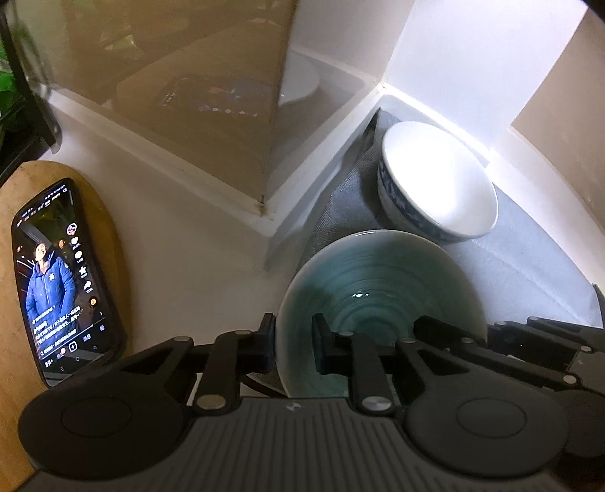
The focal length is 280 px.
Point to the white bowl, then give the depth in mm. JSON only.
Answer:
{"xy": [439, 186], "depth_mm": 249}

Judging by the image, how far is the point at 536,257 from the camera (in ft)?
0.870

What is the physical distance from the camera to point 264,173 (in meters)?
0.148

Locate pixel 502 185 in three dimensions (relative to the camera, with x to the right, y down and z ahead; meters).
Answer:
(0.296, -0.096, 0.316)

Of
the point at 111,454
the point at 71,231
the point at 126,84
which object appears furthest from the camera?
the point at 71,231

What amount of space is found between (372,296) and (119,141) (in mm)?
230

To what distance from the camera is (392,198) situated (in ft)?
0.675

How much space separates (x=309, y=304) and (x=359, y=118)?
7.02 inches

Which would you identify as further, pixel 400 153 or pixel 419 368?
pixel 400 153

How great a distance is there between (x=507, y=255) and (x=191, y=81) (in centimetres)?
34.2

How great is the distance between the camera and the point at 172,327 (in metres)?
0.181

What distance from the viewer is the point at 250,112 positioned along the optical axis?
11.6 centimetres

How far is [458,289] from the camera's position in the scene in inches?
6.12

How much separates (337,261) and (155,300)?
0.133 metres

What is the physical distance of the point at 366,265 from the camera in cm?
17.9

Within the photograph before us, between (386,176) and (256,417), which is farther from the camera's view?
(386,176)

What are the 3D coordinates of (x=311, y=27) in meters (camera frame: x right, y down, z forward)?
(0.006, -0.089, 0.085)

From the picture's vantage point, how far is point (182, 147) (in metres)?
0.166

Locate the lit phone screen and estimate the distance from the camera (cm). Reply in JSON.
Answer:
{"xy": [61, 280], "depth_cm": 14.9}
